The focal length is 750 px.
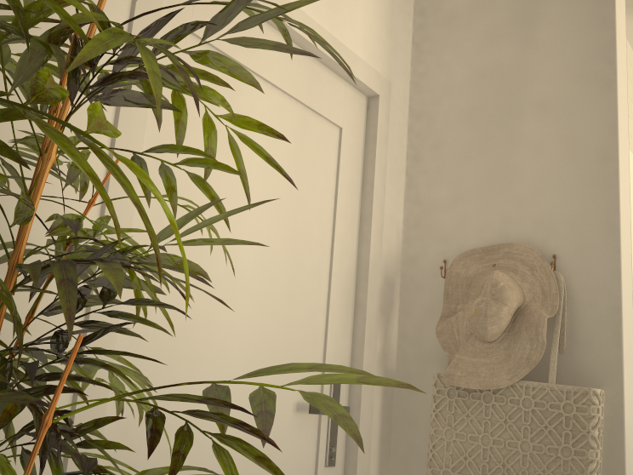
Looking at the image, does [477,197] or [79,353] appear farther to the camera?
[477,197]

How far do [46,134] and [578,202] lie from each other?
170cm

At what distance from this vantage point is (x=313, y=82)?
1.91m

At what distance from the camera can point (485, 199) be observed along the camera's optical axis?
2.08 metres

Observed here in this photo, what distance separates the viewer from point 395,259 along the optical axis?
2.16m

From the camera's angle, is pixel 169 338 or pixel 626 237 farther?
pixel 626 237

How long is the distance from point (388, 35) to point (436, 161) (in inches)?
15.7

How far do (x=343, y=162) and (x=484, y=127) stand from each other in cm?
44

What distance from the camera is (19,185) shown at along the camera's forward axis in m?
0.82

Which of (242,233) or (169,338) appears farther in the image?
(242,233)

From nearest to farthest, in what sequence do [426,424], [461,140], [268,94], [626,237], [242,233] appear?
1. [242,233]
2. [268,94]
3. [626,237]
4. [426,424]
5. [461,140]

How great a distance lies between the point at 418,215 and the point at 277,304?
62 centimetres

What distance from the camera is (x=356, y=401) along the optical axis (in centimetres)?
195

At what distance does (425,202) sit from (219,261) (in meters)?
0.81

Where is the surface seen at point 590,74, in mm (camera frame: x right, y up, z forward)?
(731, 434, 1988)

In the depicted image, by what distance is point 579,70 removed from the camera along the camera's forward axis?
2.01 meters

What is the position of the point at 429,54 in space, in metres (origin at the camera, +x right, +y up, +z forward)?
(0.34, 0.56, 2.29)

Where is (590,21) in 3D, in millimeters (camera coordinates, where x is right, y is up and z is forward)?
(744, 585, 2019)

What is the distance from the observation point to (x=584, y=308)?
1866mm

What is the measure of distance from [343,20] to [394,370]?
0.97m

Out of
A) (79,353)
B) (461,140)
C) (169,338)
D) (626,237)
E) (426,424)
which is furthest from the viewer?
(461,140)

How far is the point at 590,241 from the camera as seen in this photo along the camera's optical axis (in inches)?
74.5

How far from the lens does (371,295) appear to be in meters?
2.02
